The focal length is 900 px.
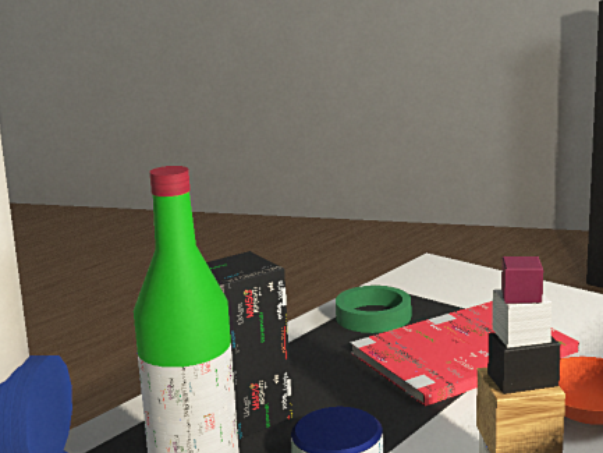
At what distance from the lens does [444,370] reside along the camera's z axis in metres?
0.98

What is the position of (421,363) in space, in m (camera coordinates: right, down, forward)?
(0.135, 0.153, 1.003)

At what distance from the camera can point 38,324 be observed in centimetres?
282.3

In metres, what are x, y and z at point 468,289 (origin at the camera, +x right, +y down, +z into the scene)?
(0.233, 0.087, 1.240)

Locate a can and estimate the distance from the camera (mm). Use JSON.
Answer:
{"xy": [337, 445], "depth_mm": 816}

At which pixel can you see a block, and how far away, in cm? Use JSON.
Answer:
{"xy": [521, 321], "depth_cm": 70.3}

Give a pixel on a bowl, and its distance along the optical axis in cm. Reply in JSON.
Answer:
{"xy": [602, 389], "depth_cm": 94.0}

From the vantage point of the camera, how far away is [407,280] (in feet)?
4.21

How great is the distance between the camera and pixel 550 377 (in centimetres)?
71.9

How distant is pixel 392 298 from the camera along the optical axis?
118.5 centimetres

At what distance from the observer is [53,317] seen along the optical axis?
2.87m

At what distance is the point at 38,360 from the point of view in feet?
2.51

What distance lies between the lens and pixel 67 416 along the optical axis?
32.11 inches

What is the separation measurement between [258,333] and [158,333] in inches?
7.10
